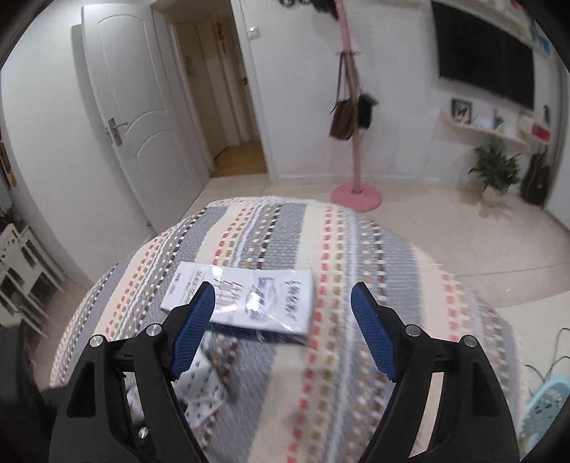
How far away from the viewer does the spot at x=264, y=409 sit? Approx. 5.0 inches
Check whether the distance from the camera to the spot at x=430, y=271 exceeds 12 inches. No
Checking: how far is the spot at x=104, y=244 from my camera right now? Approx. 42.3 inches
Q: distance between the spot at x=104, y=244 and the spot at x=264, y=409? Approx. 59.3 inches
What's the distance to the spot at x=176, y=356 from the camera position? Approx. 2.5 inches
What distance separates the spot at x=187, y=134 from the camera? Approx. 70.8 inches
